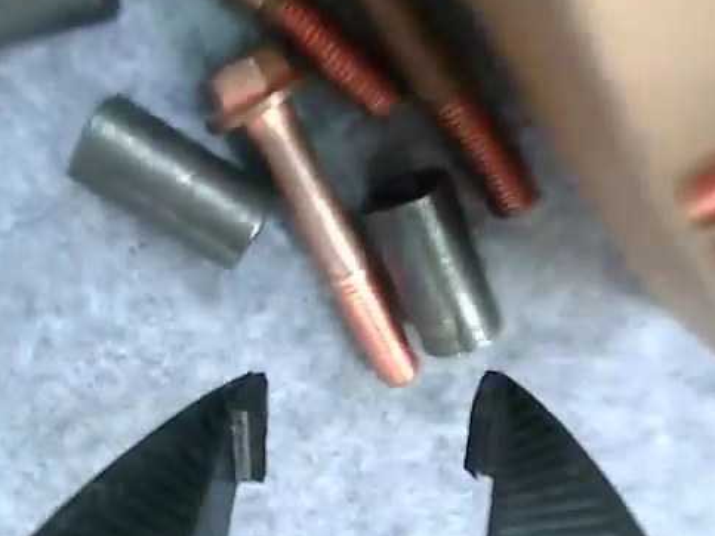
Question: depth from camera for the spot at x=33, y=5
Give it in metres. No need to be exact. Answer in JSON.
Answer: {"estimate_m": 0.12}

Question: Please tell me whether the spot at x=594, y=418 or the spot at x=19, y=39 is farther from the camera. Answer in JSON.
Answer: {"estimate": "spot at x=594, y=418"}

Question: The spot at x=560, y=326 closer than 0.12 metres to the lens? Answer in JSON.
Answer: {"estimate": false}

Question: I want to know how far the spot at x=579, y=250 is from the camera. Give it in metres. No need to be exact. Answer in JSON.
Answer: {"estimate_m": 0.15}

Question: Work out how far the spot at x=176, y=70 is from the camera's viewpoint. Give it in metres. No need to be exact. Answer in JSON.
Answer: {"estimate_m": 0.13}

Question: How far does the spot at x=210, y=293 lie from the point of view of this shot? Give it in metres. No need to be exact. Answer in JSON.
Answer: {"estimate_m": 0.14}

